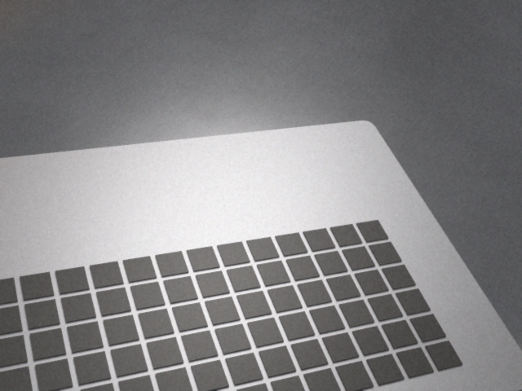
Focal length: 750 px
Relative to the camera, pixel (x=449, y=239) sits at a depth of 50.9 cm.
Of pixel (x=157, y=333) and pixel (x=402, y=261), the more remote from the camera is pixel (x=402, y=261).
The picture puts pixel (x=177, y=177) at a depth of 48.7 cm.
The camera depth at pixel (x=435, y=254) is 48.0 cm.
